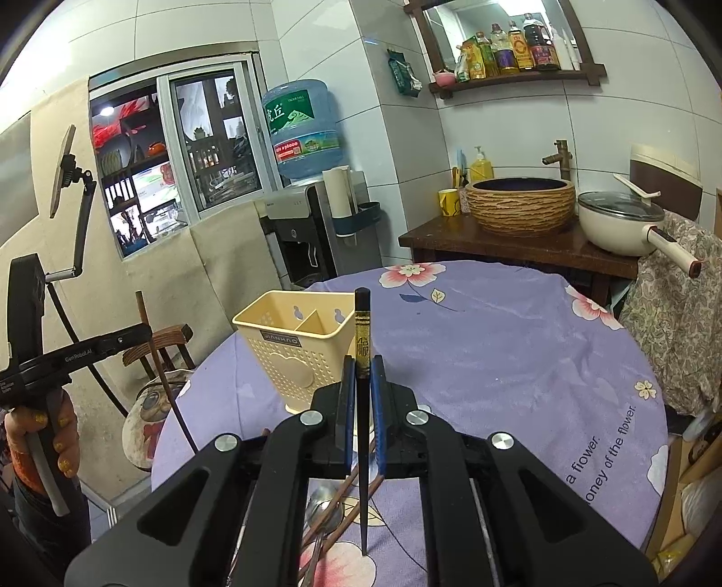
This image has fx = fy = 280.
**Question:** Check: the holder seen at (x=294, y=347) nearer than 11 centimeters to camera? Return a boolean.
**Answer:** False

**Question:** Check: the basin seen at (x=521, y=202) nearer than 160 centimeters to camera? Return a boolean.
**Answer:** True

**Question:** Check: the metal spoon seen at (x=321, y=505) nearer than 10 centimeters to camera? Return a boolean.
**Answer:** False

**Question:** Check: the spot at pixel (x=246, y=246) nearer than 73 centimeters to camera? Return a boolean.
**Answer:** False

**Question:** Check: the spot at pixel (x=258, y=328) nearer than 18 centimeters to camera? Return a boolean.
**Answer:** False

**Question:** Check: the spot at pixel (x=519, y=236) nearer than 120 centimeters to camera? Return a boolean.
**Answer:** True

